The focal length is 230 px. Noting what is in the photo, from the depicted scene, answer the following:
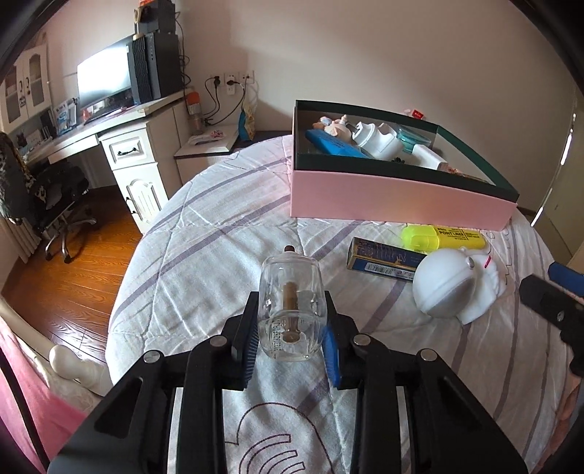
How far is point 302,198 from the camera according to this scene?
17.9cm

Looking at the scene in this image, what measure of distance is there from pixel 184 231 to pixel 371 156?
0.205 meters

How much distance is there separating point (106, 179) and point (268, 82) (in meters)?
1.548

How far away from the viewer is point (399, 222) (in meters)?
0.191

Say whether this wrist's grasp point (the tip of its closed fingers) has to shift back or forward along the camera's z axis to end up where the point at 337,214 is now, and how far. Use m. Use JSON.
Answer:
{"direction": "forward", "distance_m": 0.057}

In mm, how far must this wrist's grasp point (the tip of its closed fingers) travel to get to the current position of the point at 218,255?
59

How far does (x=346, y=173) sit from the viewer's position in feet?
0.528

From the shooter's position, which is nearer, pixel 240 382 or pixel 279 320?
pixel 240 382

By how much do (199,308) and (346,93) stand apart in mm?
1334

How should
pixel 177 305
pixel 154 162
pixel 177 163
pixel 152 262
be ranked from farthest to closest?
pixel 177 163 → pixel 154 162 → pixel 152 262 → pixel 177 305

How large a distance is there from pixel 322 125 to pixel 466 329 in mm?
255

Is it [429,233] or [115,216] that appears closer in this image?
[429,233]

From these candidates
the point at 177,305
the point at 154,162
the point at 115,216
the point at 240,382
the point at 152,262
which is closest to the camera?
the point at 240,382

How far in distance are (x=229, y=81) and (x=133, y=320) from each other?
50.90 inches

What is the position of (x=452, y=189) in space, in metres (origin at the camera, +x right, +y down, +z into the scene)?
(0.148, -0.046, 0.159)

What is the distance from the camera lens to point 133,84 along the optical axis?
671 mm

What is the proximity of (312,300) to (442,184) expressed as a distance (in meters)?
0.160

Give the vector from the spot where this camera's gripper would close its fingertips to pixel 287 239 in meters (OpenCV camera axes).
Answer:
(0.000, -0.036, 0.038)

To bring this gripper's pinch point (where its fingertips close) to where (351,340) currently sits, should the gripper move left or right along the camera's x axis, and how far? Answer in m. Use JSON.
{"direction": "right", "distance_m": 0.024}

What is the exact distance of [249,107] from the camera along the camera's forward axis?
1.051 m

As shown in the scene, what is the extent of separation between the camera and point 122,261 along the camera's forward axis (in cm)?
100.1

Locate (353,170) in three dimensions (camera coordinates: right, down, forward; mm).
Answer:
(50, -53, 160)

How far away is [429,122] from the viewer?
1.016 ft

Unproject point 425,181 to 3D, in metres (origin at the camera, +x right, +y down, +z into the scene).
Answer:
(0.117, -0.050, 0.159)

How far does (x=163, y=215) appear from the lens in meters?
0.189

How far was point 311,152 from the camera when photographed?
0.640 feet

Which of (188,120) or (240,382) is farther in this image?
(188,120)
